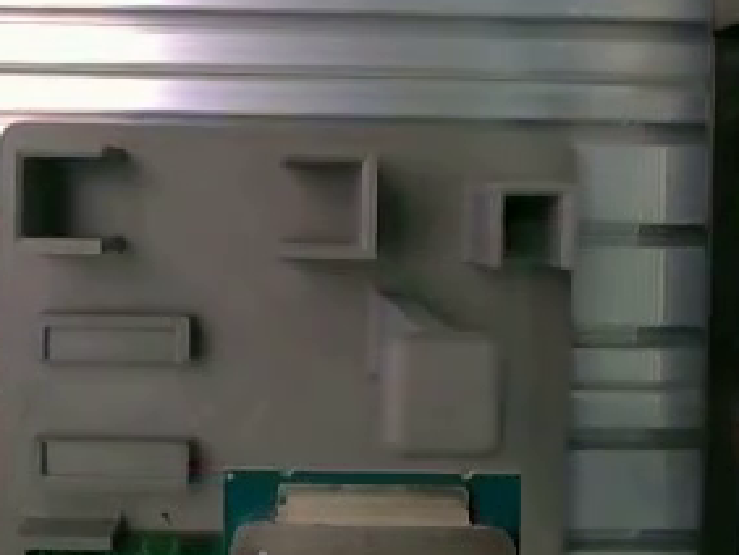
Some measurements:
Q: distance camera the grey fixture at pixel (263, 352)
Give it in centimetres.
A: 39.1 cm
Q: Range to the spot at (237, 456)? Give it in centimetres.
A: 39.3 cm
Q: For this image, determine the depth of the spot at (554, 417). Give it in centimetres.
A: 40.3 cm
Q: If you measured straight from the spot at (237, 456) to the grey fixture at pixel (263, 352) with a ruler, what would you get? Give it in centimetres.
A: 4.1 cm
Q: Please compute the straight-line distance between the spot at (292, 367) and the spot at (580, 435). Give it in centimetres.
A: 11.4 cm
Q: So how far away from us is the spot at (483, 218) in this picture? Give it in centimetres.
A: 36.3 cm
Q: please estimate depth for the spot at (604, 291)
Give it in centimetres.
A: 40.6 cm
